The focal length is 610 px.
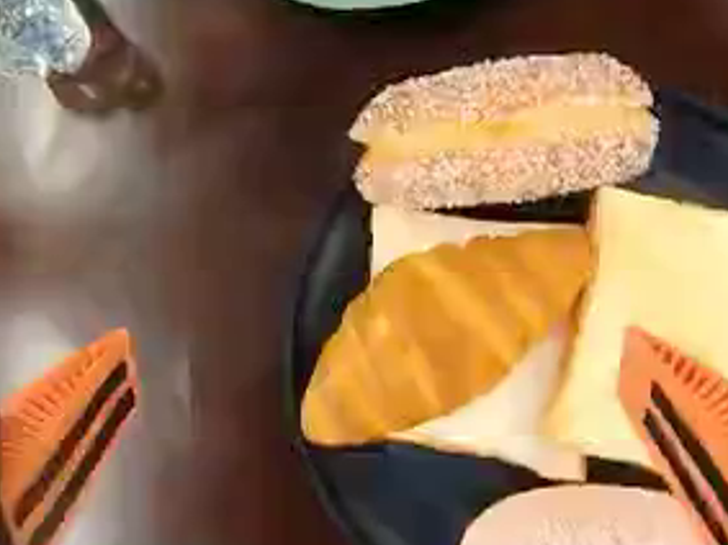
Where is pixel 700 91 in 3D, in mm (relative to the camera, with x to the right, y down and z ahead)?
(163, -88, 286)

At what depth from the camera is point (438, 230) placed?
0.292m

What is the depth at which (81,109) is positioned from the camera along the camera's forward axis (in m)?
0.394

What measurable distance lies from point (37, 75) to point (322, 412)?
0.319 metres

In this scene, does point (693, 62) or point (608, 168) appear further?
point (693, 62)

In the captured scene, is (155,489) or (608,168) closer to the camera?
(608,168)

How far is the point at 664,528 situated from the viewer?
215 mm

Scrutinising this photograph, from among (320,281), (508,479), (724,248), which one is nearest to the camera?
(724,248)

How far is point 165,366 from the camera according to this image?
1.119 ft

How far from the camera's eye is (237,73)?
364 millimetres

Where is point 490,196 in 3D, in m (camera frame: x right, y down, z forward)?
(0.053, -0.033, 0.258)

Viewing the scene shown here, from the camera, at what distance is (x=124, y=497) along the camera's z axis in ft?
1.098

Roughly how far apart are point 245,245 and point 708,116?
241mm

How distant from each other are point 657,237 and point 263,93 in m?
0.229

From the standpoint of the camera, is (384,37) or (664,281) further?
(384,37)

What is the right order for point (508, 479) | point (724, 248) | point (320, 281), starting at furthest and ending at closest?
1. point (320, 281)
2. point (508, 479)
3. point (724, 248)

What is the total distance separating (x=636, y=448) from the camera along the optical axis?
0.785ft

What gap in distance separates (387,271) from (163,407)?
15.8 centimetres

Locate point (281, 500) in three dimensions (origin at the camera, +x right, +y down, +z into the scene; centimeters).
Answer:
(-4.0, 11.0, 31.1)

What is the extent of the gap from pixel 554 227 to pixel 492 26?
133mm

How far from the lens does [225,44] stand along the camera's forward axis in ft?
1.216

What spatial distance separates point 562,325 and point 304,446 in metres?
0.133

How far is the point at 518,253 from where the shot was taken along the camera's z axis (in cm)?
24.9
